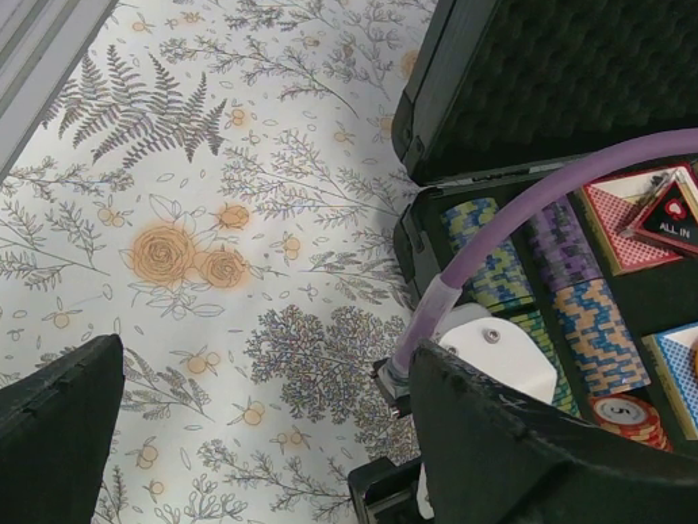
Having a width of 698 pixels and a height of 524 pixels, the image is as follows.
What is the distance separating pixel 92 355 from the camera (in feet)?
0.387

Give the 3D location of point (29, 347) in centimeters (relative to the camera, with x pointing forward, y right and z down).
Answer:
(33.2, -19.6, 5.2)

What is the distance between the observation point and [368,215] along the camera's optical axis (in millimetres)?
429

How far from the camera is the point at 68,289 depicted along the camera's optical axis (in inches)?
13.81

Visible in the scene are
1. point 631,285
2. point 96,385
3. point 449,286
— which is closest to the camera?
point 96,385

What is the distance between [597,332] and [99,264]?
31.1 centimetres

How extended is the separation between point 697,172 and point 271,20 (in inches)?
13.27

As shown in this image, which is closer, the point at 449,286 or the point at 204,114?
the point at 449,286

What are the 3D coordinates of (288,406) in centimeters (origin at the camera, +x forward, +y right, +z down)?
(36.5, -3.9, 9.2)

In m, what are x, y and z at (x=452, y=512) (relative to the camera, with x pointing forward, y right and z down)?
(0.114, 0.019, 0.048)

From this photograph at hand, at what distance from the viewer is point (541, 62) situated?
0.336 metres

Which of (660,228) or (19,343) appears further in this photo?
(660,228)

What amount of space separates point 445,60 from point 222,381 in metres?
0.226

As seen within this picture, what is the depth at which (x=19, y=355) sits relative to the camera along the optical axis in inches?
12.95

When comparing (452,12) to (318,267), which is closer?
(452,12)

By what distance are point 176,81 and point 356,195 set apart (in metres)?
0.160

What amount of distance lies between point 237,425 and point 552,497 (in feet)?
0.985

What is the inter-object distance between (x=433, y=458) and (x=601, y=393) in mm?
269

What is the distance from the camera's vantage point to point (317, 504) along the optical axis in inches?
13.75

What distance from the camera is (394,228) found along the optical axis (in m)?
0.407

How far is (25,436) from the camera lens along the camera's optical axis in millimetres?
83

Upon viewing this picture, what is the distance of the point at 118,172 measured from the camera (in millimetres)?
388

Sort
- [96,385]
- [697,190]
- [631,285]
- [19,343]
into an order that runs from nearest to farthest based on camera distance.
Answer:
[96,385]
[19,343]
[631,285]
[697,190]
